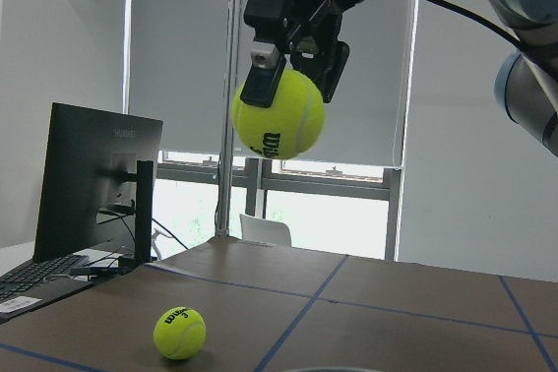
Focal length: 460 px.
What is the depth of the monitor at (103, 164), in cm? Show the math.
True span ≈ 31.3 cm
Edge pixels: (93, 246), (110, 112)
Span in pixels = √((110 - 93)² + (246 - 112)²) = 135 px
Depth = focal length × true span / span in pixels = 460 × 31.3 / 135 = 106.7 cm
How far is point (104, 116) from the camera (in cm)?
104.4
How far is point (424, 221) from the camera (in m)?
2.44
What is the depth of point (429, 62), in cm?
242.2
